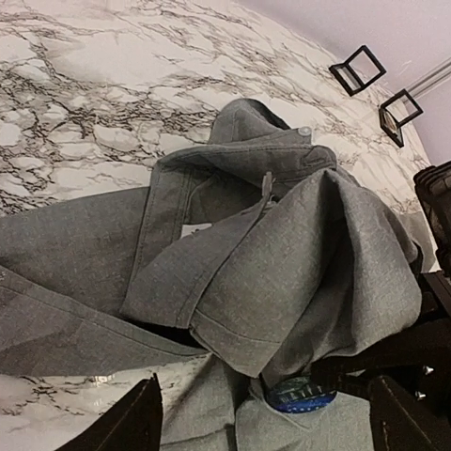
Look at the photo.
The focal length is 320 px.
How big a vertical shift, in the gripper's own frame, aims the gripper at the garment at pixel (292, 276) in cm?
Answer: Nudge it 0.7cm up.
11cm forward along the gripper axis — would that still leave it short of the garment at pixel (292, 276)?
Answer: No.
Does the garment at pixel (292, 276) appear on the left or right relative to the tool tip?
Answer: Right, as far as I can tell.
